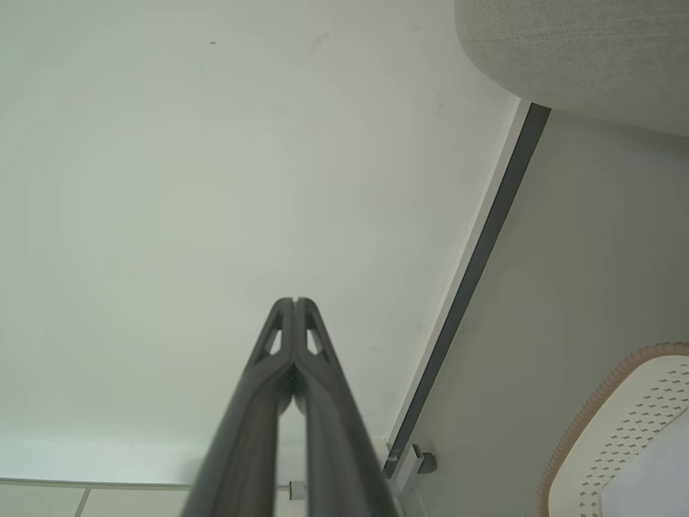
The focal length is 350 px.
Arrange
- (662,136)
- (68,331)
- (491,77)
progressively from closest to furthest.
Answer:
(491,77)
(662,136)
(68,331)

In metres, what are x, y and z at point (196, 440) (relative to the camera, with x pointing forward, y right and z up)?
(0.946, -0.434, -0.535)

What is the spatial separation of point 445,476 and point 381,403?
0.234 meters

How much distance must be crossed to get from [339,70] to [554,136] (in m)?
0.395

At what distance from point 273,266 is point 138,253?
270 mm

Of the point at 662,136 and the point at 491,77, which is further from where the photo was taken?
the point at 662,136

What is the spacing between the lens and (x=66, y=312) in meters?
0.685

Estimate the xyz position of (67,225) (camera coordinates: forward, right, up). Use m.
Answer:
(0.606, -0.525, 0.065)

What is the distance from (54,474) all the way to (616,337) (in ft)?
4.528

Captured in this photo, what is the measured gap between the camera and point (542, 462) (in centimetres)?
61.2

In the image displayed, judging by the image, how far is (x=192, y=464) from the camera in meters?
0.990

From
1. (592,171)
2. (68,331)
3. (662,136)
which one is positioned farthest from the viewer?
(68,331)

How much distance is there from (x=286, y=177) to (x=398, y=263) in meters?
0.304

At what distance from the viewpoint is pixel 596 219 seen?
0.578m

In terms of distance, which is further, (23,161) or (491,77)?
(23,161)

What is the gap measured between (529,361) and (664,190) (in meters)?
0.340

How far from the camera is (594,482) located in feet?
1.415

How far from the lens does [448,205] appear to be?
737 millimetres

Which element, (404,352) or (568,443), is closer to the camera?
(568,443)

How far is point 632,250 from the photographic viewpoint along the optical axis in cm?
51.7

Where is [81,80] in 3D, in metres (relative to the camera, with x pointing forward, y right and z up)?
(0.513, -0.410, 0.281)

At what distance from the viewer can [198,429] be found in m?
0.925

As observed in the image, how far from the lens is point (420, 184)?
0.705 m
